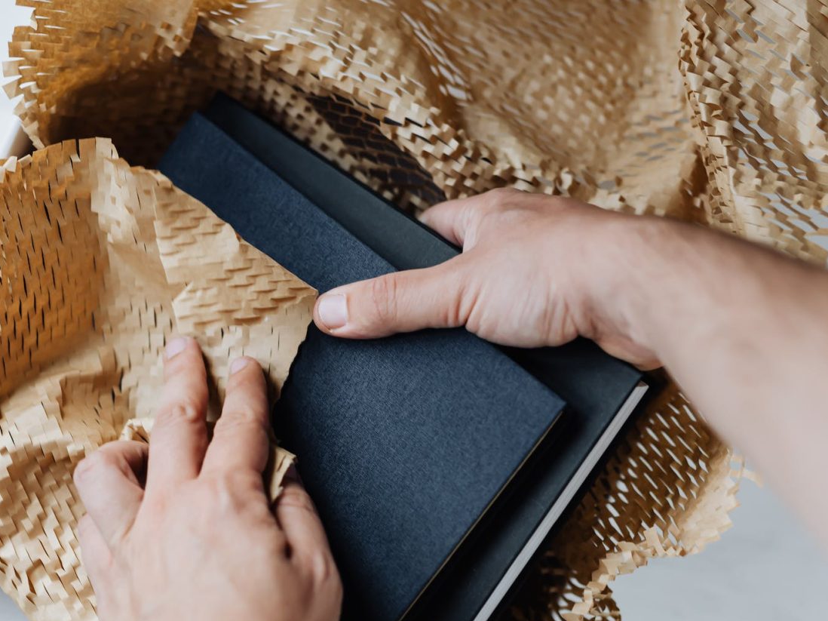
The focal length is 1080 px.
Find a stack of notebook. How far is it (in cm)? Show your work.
Location: (406, 410)
Edge pixels: (221, 97), (505, 594)
Apparent span = sqrt((505 - 221)**2 + (594 - 97)**2) = 572 px
Real span ~ 23.4 cm
Distance = focal length * real span / apparent span = 1080 * 23.4 / 572 = 44.2 cm
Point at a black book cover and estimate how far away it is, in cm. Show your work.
Location: (545, 478)
Edge pixels: (228, 99), (522, 564)
Apparent span = sqrt((522 - 228)**2 + (564 - 99)**2) = 550 px
Real span ~ 22.6 cm
Distance = focal length * real span / apparent span = 1080 * 22.6 / 550 = 44.4 cm
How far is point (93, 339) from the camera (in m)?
0.482
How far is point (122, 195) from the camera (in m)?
0.454
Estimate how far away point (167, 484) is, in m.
0.417
